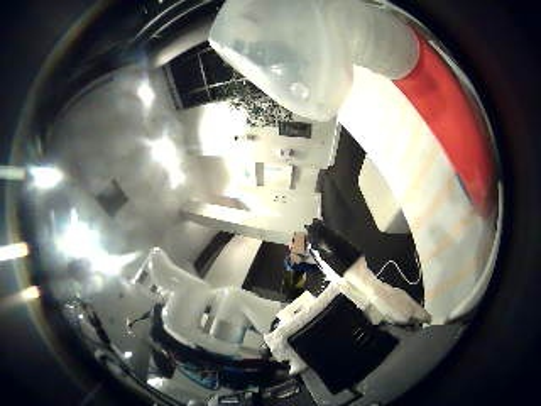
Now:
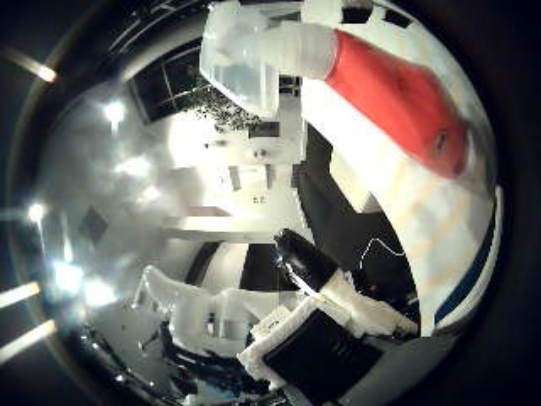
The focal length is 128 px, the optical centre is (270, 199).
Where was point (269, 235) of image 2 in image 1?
[285, 235]
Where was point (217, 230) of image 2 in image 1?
[234, 222]
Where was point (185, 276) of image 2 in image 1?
[194, 259]
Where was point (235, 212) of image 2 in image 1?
[255, 207]
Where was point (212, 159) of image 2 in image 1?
[239, 152]
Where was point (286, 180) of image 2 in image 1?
[311, 183]
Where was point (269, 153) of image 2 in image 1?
[297, 153]
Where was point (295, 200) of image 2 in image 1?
[316, 205]
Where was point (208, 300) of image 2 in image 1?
[208, 293]
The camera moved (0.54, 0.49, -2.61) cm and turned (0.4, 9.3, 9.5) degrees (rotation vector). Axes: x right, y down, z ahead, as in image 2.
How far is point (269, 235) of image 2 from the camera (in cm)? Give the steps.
In image 1: (285, 235)
Lens distortion: small
Corrected for the turn = (285, 235) rotated by (-0.4, -9.3, -9.5) degrees = (270, 234)
Shift in x = 270 - 269 = 1 px, too small to triangulate
Estimated depth ≈ 274.2 cm
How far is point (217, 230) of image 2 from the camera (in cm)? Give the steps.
In image 1: (234, 222)
Lens distortion: small
Corrected for the turn = (234, 222) rotated by (-0.4, -9.3, -9.5) degrees = (215, 232)
Shift in x = 215 - 217 = -2 px, too small to triangulate
Estimated depth ≈ 277.4 cm
